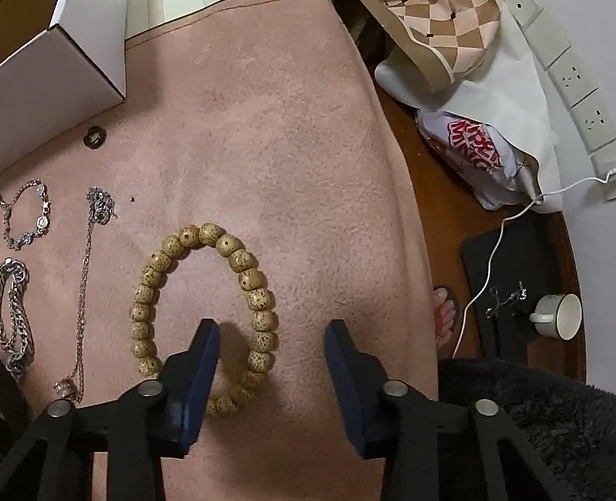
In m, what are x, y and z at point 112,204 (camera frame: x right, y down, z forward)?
(-0.097, -0.023, 0.135)

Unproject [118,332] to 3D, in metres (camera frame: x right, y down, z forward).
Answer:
(-0.089, 0.040, 0.128)

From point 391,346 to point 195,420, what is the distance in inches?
3.50

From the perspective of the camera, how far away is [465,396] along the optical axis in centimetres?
25.4

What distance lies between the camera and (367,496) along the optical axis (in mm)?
120

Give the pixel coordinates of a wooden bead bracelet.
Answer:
(202, 309)

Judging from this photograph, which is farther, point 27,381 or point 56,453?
point 27,381

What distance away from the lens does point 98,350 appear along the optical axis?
0.413 feet

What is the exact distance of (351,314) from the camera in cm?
13.2

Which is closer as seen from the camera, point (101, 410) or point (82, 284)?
point (101, 410)

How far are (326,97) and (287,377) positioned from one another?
5.22 inches

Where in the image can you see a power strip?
(576,79)

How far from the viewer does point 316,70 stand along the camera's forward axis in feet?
0.479

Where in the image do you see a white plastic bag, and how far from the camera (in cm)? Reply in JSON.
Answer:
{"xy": [483, 155], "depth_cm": 43.2}

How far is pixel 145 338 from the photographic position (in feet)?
0.412

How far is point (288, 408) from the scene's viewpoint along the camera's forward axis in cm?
12.6

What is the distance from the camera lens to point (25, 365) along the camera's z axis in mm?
121

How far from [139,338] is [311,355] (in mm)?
77

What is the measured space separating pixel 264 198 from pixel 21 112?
14.7 centimetres

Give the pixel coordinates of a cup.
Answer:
(557, 316)

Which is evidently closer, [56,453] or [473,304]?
[56,453]
